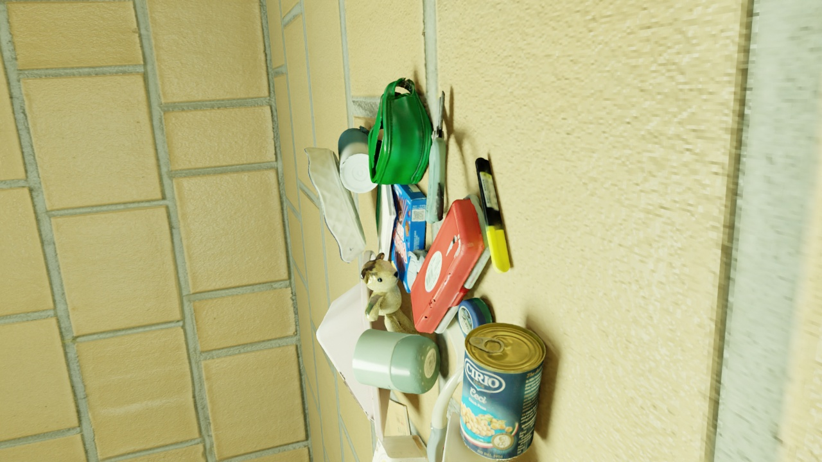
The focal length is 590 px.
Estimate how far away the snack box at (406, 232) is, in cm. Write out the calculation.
Edge pixels: (409, 184), (407, 292)
Actual span parallel to the image plane ≈ 16.2 cm
Span in the image = √((409 − 407)² + (292 − 184)²) = 108 px
Distance = focal length × actual span ÷ span in the image = 590 × 16.2 ÷ 108 = 88.5 cm
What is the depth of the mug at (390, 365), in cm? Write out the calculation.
Edge pixels: (352, 361), (439, 361)
Actual span parallel to the image plane ≈ 12.8 cm
Span in the image = 439 − 352 = 87 px
Distance = focal length × actual span ÷ span in the image = 590 × 12.8 ÷ 87 = 86.8 cm
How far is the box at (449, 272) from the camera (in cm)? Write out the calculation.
Edge pixels: (479, 203), (417, 331)
Actual span parallel to the image plane ≈ 17.0 cm
Span in the image = √((479 − 417)² + (331 − 203)²) = 142 px
Distance = focal length × actual span ÷ span in the image = 590 × 17.0 ÷ 142 = 70.6 cm
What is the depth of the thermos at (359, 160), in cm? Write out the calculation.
Edge pixels: (350, 128), (360, 193)
Actual span parallel to the image plane ≈ 11.2 cm
Span in the image = √((360 − 350)² + (193 − 128)²) = 66 px
Distance = focal length × actual span ÷ span in the image = 590 × 11.2 ÷ 66 = 100.1 cm
